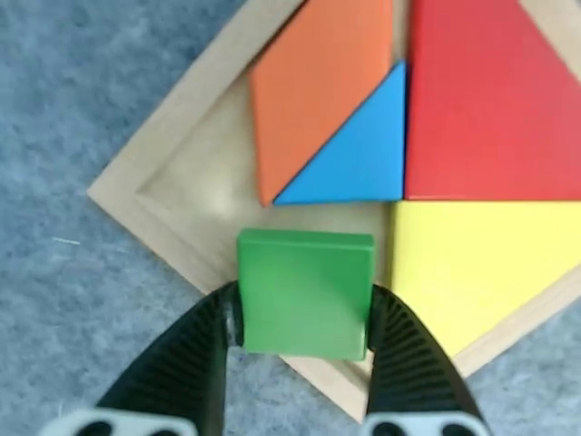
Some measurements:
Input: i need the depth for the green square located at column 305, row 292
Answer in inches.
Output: 4.3 inches
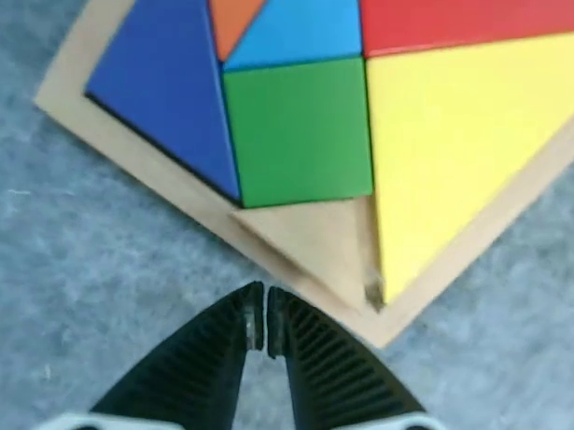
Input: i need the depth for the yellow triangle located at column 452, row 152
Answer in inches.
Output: 4.3 inches
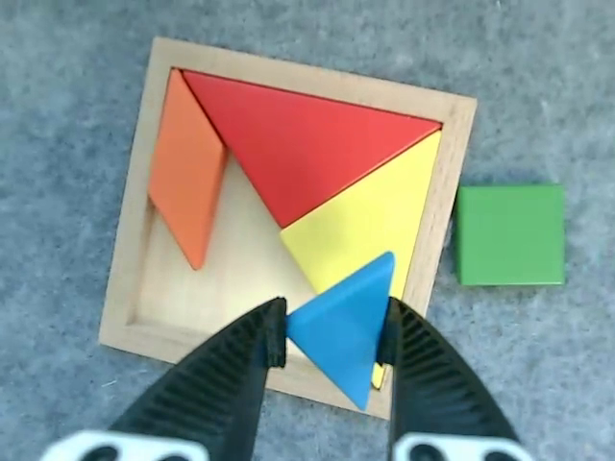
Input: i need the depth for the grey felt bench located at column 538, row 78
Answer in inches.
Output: 6.2 inches
